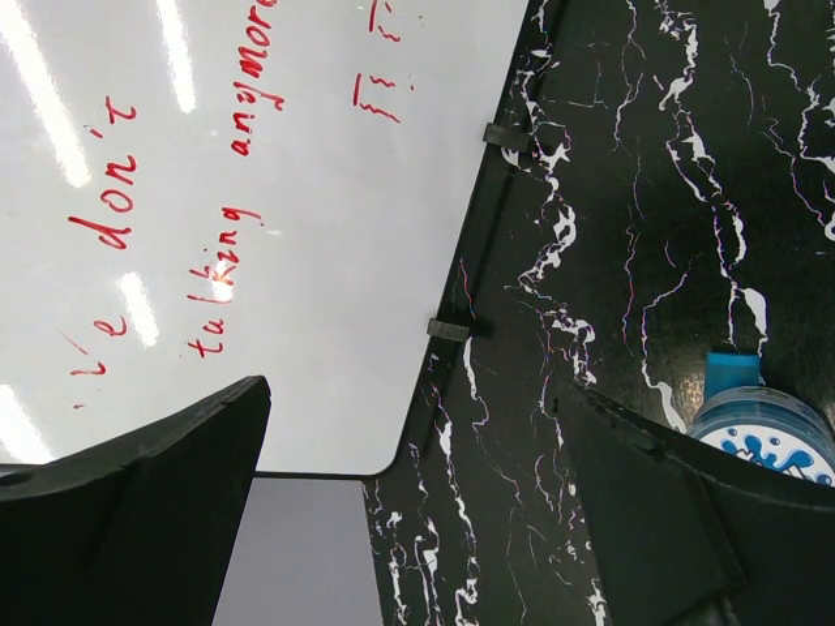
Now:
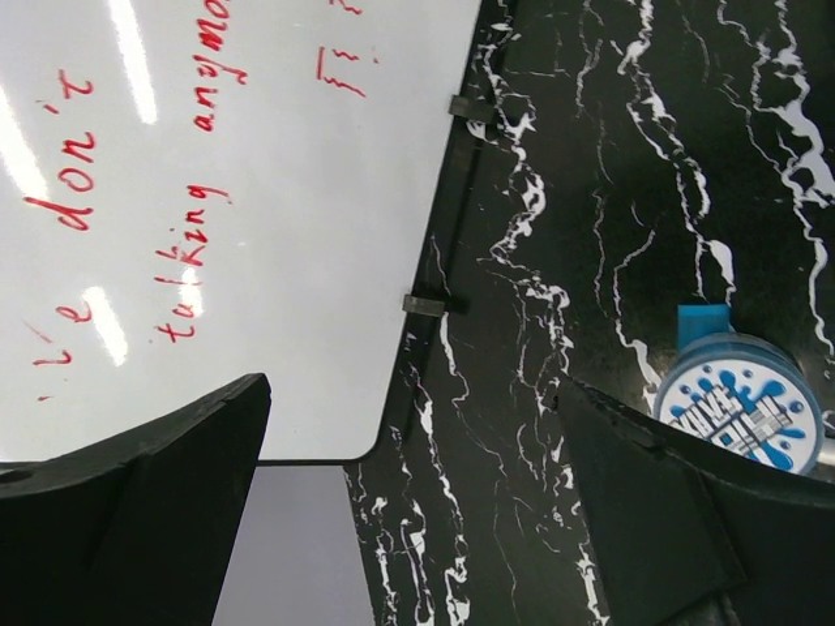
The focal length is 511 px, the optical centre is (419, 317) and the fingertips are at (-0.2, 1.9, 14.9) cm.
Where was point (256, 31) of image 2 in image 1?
[295, 58]
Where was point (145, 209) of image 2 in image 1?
[181, 229]
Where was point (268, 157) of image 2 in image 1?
[301, 181]
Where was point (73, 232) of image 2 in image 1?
[112, 251]
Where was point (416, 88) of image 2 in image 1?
[451, 113]
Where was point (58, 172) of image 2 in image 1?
[100, 194]
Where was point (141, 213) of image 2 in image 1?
[177, 233]
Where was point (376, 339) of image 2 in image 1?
[399, 360]
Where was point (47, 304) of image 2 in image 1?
[85, 318]
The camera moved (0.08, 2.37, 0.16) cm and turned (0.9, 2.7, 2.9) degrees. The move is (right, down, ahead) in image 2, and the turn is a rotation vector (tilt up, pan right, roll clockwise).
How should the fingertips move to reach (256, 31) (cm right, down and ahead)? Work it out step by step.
In image 1: (295, 58)
Lens distortion: small
With the camera's turn undone = (295, 58) rotated by (-0.9, -2.7, -2.9) degrees = (257, 72)
Parallax in y = 72 - 31 = 41 px
Pixels from centre = 72 - 317 = -245 px
Depth = (focal length × move down - pixels from centre × move ahead) / parallax = (511 × 2.37 - (-245) × 0.16) / 41 = (1211.07 - (-39.2)) / 41 = 1250.27 / 41 = 30.5 cm
Right of the camera ≈ -9.9 cm
Down from the camera ≈ -17.3 cm
Offset = (right, down, depth) - fingertips = (-9.9, -17.3, 30.5) - (-0.2, 1.9, 14.9) = (-9.7, -19.2, 15.6) cm
Between the fingers? no
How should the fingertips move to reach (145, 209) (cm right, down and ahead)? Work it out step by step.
In image 1: (181, 229)
Lens distortion: small
With the camera's turn undone = (181, 229) rotated by (-0.9, -2.7, -2.9) degrees = (148, 248)
Parallax in y = 248 - 209 = 39 px
Pixels from centre = 248 - 317 = -69 px
Depth = (focal length × move down - pixels from centre × move ahead) / parallax = (511 × 2.37 - (-69) × 0.16) / 39 = (1211.07 - (-11.04)) / 39 = 1222.11 / 39 = 31.3 cm
Right of the camera ≈ -17.0 cm
Down from the camera ≈ -6.7 cm
Offset = (right, down, depth) - fingertips = (-17.0, -6.7, 31.3) - (-0.2, 1.9, 14.9) = (-16.8, -8.6, 16.4) cm
Between the fingers? no
